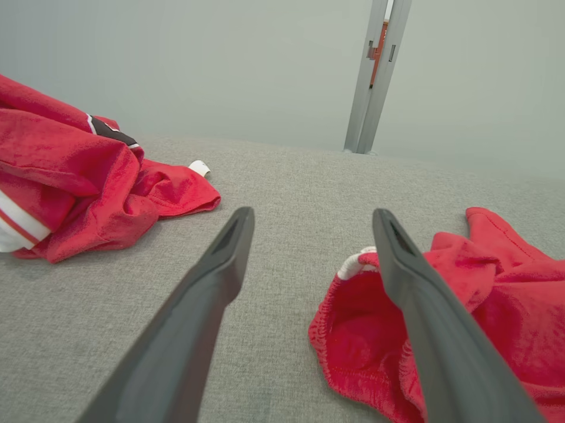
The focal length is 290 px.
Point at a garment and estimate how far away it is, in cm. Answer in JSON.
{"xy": [43, 178], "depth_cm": 18.1}
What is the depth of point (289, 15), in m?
0.60
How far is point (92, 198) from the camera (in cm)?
22.5
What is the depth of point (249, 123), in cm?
72.4
